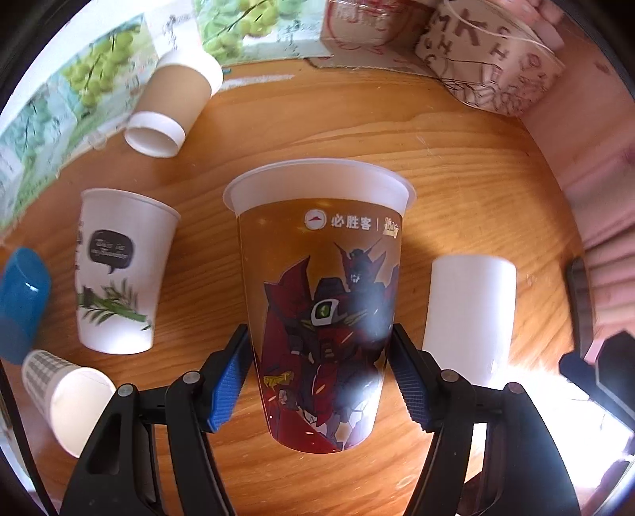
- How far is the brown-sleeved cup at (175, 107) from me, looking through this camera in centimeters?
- Roughly 12.9 centimeters.
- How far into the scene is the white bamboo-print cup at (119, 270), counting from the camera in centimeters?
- Roughly 9.2 centimeters.
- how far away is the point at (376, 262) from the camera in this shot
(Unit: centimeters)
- Roughly 8.2 centimeters.
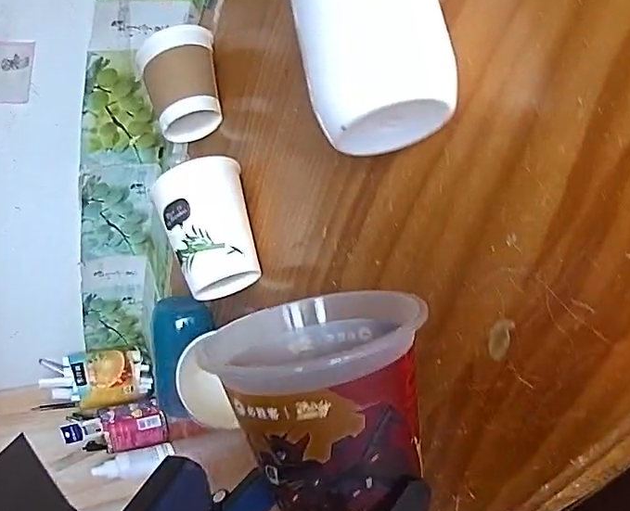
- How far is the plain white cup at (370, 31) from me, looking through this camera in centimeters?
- Roughly 19.5 centimeters.
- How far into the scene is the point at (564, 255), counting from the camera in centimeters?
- Roughly 18.1 centimeters.
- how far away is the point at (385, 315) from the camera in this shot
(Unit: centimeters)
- Roughly 21.7 centimeters.
